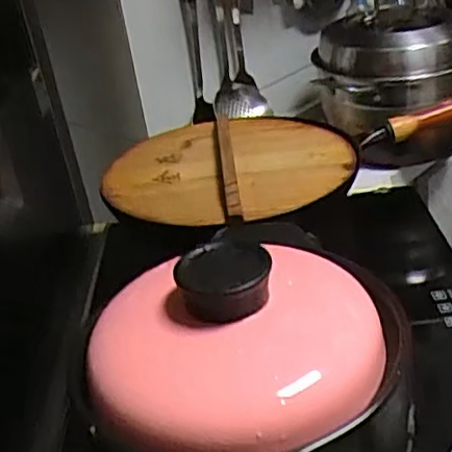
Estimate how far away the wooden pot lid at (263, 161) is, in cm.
83.0
